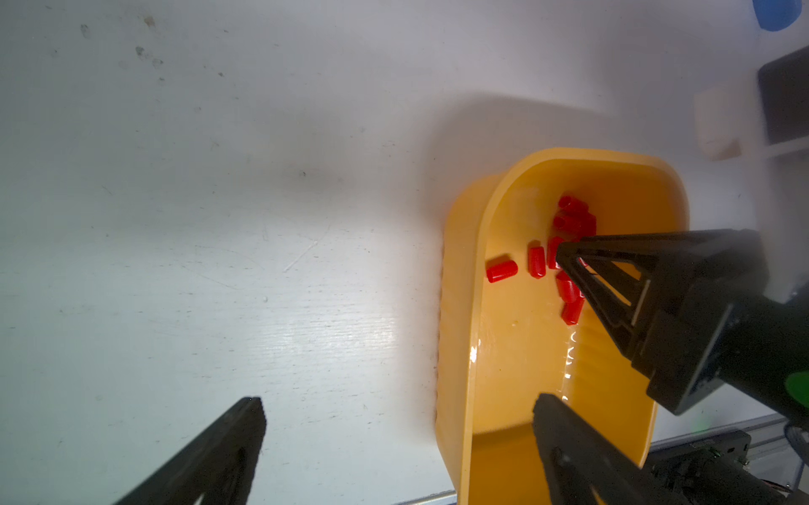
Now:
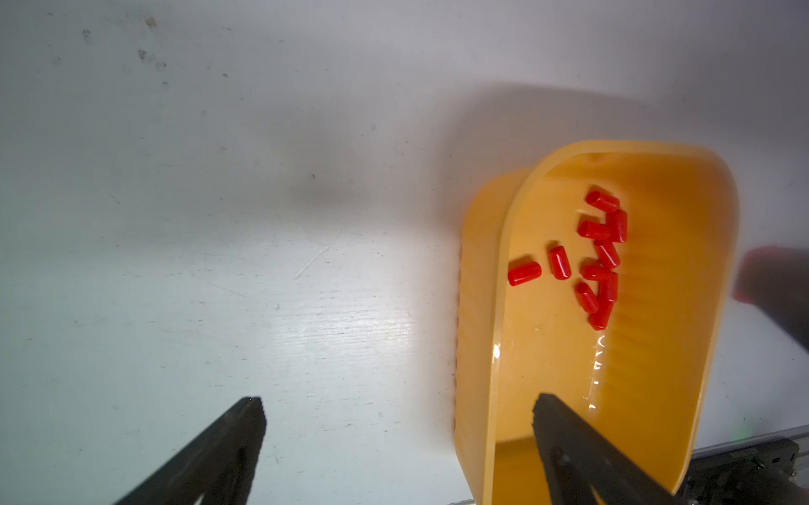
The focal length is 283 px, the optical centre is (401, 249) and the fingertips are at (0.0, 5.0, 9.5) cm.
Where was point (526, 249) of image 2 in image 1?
[504, 248]
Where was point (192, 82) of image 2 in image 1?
[188, 79]
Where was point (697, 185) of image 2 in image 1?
[654, 193]
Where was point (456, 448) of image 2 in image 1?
[438, 440]
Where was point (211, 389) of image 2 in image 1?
[197, 380]
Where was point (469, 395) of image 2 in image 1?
[450, 387]
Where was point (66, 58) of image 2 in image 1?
[65, 53]
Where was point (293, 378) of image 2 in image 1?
[280, 370]
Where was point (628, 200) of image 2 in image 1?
[596, 206]
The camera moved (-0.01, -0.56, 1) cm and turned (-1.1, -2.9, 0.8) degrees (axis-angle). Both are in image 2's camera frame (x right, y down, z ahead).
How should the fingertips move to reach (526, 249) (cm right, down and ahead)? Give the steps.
Same point in image 1: (504, 248)
Lens distortion: small
With the camera's turn undone = (504, 248) rotated by (1.1, 2.9, -0.8) degrees = (521, 241)
Disparity in y = 241 - 249 = -8 px, too small to triangulate
Depth by eye ≈ 20.8 cm
Right of the camera = (x - centre x) × depth / focal length = (526 - 401) × 20.8 / 283 = 9.2 cm
Down from the camera = (y - centre y) × depth / focal length = (249 - 249) × 20.8 / 283 = 0.0 cm
Offset = (right, down, depth) - fingertips = (9.2, 0.0, 20.8) - (0.0, 5.0, 9.5) = (9.2, -5.0, 11.3) cm
Between the fingers? no
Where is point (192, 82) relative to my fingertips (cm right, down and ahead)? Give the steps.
Same point in image 1: (188, 79)
Lens distortion: small
With the camera's turn undone = (188, 79) rotated by (1.1, 2.9, -0.8) degrees = (205, 81)
Disparity in x = 205 - 192 = 13 px
Pixels from centre = 205 - 401 = -196 px
Depth = (focal length × move right - pixels from centre × move ahead) / disparity = (283 × (-0.01) - (-196) × 1) / 13 = (-2.83 - (-196)) / 13 = 193.17 / 13 = 14.9 cm
Right of the camera ≈ -11.0 cm
Down from the camera ≈ -8.3 cm
Offset = (right, down, depth) - fingertips = (-11.0, -8.3, 14.9) - (0.0, 5.0, 9.5) = (-11.0, -13.3, 5.4) cm
Between the fingers? no
